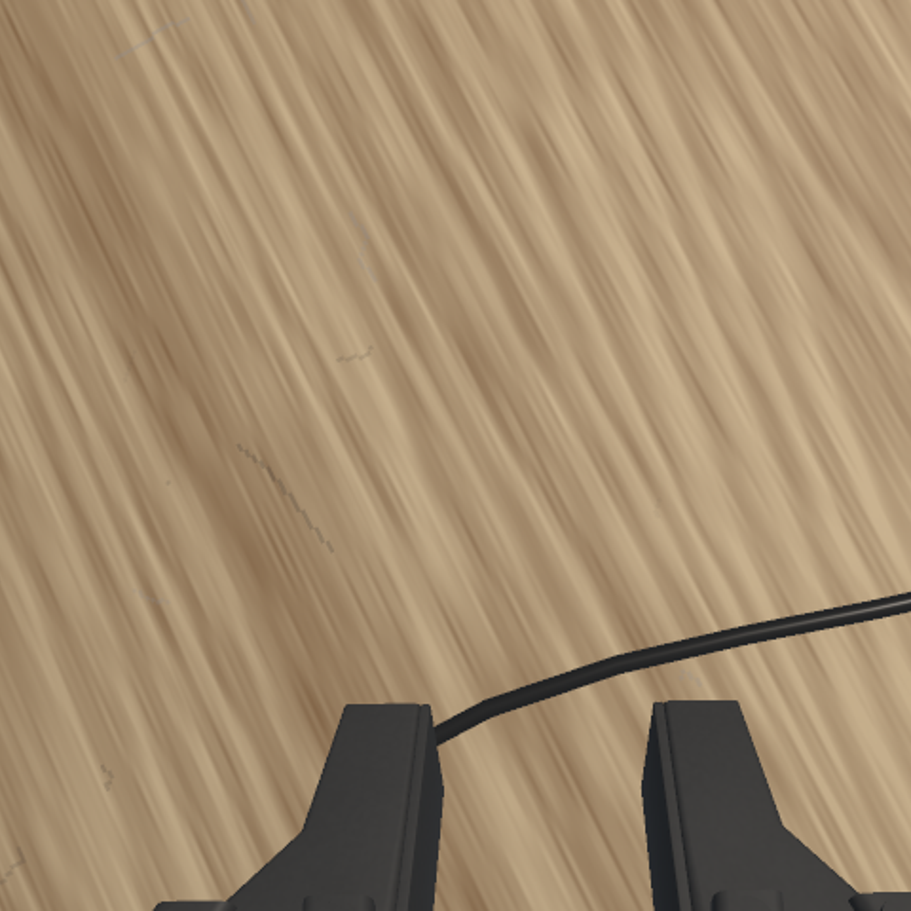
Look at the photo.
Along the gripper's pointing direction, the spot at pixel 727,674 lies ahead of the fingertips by 21 mm.
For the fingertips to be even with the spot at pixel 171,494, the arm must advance 48 mm.
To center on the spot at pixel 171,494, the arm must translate left.
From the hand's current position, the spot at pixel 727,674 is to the right.
